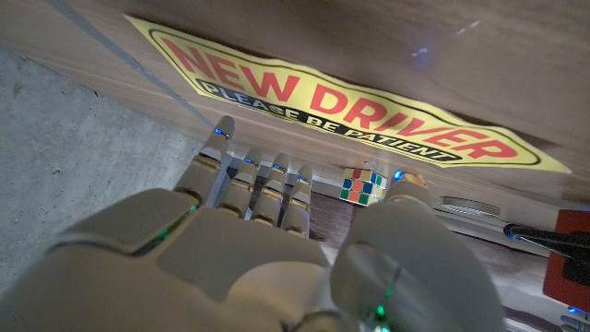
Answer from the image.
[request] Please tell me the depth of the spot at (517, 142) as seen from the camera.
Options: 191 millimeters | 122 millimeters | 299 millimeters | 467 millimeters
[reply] 122 millimeters
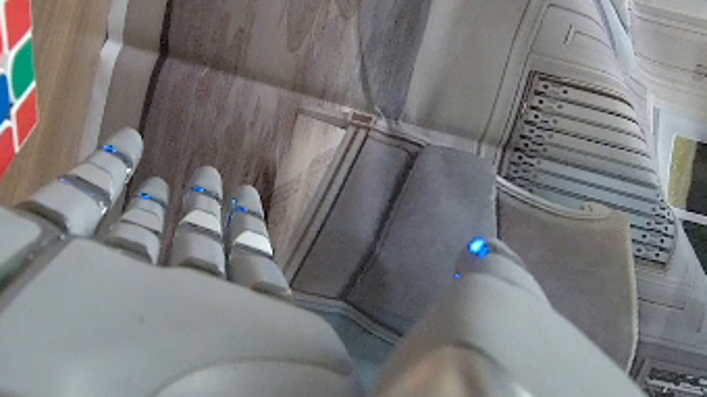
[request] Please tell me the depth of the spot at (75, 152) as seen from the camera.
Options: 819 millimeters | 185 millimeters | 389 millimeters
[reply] 389 millimeters
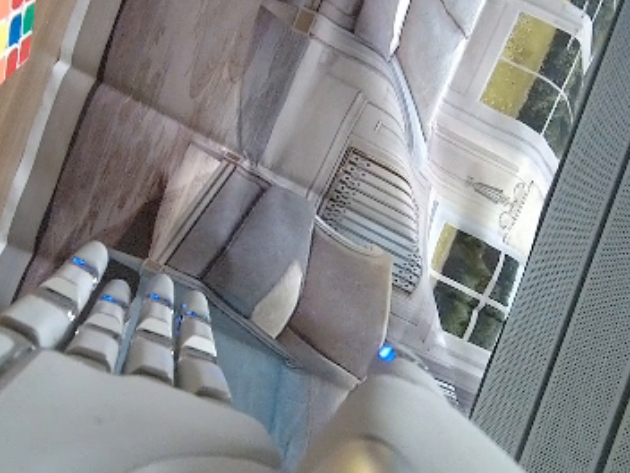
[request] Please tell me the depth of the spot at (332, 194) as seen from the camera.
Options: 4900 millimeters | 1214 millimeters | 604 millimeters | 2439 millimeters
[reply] 604 millimeters
